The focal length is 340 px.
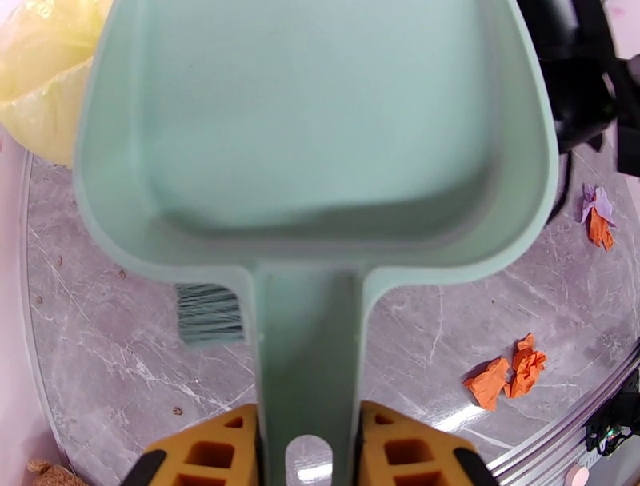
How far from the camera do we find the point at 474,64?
9.3cm

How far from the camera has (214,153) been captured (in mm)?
100

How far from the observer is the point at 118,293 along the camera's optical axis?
0.337m

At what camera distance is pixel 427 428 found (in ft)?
0.236

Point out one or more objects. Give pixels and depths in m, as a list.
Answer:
- bristles [210, 312]: 0.340 m
- mint-green plastic dustpan [321, 120]: 0.098 m

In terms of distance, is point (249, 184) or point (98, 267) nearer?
point (249, 184)

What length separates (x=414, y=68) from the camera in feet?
0.312

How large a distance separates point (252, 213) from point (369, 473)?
7.9 centimetres

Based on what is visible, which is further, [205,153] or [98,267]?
[98,267]

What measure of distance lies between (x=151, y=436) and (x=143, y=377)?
72 mm

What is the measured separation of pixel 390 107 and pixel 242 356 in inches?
11.76

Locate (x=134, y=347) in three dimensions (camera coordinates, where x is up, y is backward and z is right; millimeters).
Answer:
(-108, -325, -198)

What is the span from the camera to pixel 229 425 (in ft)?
0.251

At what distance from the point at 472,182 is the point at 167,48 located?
4.57 inches

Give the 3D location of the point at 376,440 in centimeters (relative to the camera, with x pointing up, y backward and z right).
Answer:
(-4.5, -7.0, 1.5)

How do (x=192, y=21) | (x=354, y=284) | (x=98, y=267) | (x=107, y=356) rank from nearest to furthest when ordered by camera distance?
(x=354, y=284)
(x=192, y=21)
(x=107, y=356)
(x=98, y=267)

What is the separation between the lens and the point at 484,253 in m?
0.073

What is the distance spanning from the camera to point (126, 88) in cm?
9.2
